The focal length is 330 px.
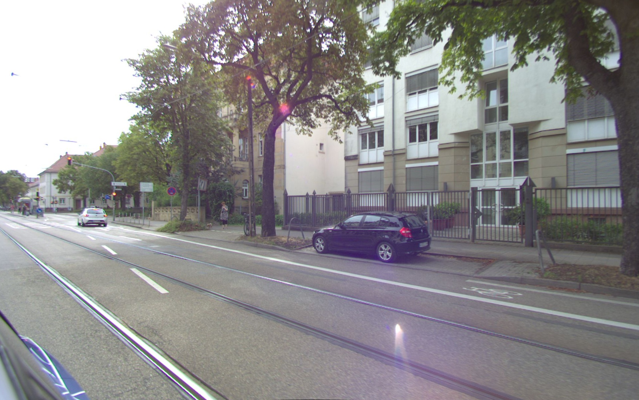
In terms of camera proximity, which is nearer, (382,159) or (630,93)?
(630,93)

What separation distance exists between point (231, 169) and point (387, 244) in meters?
23.0

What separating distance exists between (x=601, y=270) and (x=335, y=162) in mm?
26748

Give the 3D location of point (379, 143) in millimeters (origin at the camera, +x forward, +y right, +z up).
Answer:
(24497, 4788, 3933)

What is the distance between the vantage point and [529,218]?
11.3m

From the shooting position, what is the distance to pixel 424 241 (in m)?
9.46

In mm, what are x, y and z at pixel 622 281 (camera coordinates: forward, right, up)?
(6283, 5825, -1508)

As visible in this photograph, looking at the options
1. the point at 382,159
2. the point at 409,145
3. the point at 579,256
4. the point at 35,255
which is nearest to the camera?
the point at 579,256

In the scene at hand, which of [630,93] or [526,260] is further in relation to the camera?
[526,260]

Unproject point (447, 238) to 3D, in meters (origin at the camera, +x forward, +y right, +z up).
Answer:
(13.58, 5.42, -1.57)

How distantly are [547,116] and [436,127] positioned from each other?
26.8 ft

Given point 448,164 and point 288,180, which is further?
point 288,180

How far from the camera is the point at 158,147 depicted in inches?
1819

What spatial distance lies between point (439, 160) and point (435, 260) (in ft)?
35.9

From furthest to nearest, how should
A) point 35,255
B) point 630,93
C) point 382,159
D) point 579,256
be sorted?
point 382,159, point 35,255, point 579,256, point 630,93

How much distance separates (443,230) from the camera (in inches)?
529

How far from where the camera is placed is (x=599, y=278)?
6.57 meters

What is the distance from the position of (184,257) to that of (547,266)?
1017cm

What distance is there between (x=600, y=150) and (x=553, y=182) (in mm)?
2121

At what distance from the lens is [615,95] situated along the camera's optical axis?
261 inches

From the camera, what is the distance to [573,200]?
15315mm

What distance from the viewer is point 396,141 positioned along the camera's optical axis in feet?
70.6

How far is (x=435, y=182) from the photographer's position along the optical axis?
64.8 ft
